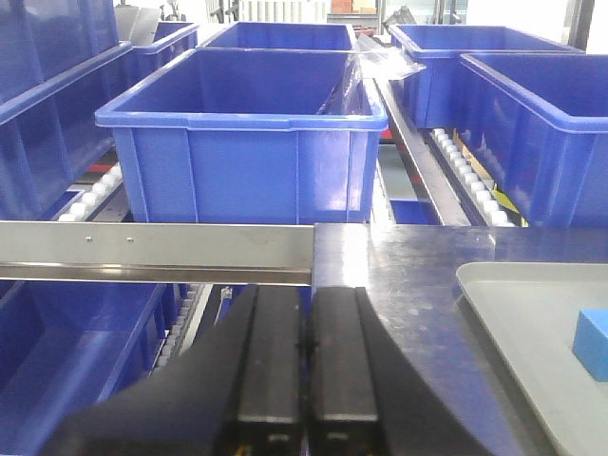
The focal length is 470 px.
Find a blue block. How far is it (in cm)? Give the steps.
Pixel: (594, 345)
Endpoints: (589, 309), (589, 374)
Span in the image = 374 − 309 = 65 px
True span ≈ 4.4 cm
Distance from the camera = focal length × true span / span in the image = 470 × 4.4 / 65 = 31.8 cm
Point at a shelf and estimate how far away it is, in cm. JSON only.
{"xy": [153, 249], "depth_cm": 62.0}
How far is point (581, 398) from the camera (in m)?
0.30
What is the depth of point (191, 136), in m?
0.55
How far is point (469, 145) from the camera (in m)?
0.89
